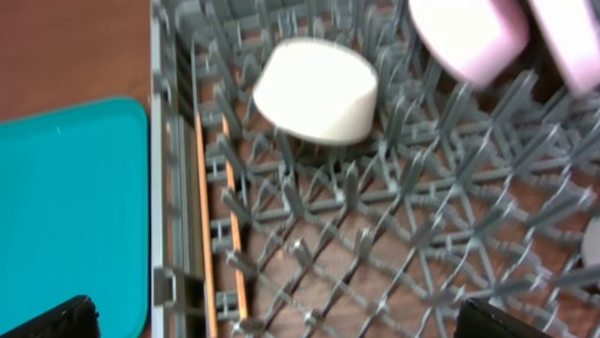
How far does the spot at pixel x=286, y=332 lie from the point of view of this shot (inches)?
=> About 13.4 in.
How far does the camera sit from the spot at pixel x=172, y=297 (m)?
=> About 0.289 m.
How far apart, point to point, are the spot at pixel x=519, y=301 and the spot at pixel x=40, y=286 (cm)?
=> About 47.0 cm.
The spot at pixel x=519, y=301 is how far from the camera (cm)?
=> About 32.5 cm.
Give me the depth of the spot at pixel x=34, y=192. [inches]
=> About 17.0 in.
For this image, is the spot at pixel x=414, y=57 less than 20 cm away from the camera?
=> No.
